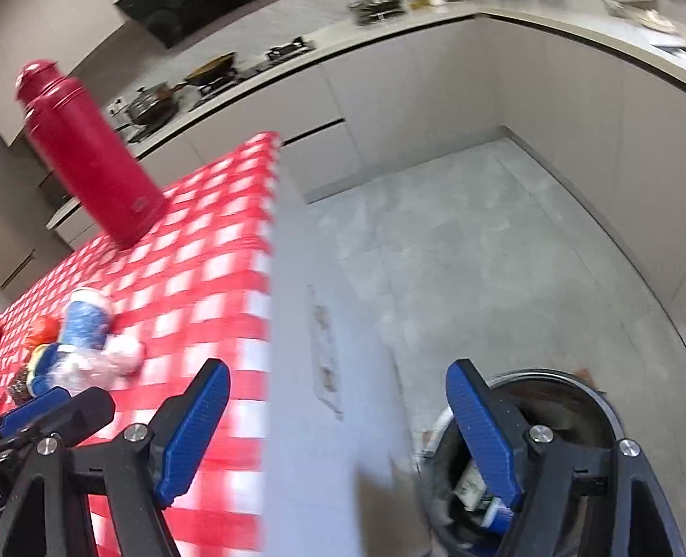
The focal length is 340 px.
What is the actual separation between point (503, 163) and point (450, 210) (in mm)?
456

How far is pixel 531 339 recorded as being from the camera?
3.310 feet

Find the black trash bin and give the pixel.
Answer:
(581, 390)

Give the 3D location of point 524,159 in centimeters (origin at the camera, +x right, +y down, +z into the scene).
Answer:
(97.1, -62.7, 154.6)

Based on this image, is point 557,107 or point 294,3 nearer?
point 557,107

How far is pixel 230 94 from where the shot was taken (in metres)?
1.405

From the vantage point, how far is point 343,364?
1.788ft

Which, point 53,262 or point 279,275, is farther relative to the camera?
point 53,262

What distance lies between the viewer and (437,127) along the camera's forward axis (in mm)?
1664

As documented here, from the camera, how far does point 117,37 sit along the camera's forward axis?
1305mm

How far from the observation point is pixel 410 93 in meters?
1.502

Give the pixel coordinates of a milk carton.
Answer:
[470, 486]

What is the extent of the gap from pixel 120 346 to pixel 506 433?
326mm

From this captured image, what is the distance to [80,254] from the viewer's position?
0.624m

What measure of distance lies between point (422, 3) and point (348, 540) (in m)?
2.225

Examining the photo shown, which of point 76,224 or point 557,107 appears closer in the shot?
point 557,107

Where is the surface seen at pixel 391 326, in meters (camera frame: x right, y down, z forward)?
(0.184, 0.181, 1.260)

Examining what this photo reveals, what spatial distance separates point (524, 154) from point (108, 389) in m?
1.954

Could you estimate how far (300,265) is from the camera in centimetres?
50.2
